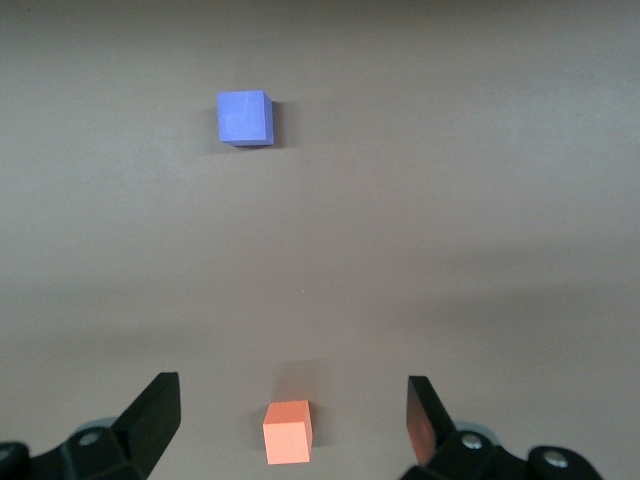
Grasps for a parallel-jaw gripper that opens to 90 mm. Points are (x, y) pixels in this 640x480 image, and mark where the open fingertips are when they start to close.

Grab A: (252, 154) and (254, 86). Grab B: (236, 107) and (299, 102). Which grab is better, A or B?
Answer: A

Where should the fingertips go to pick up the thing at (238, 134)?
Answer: [[242, 155], [244, 86]]

